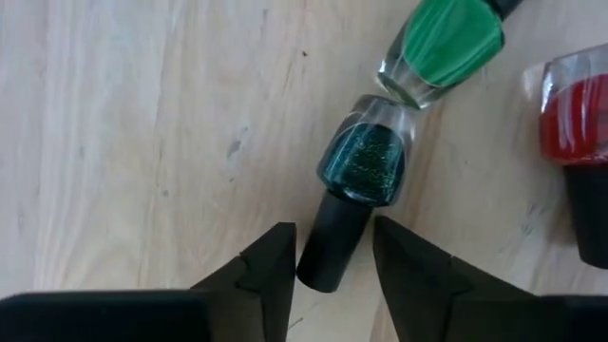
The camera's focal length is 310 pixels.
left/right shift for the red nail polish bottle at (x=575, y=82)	0.063 metres right
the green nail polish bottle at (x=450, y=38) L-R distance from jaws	0.026 metres right
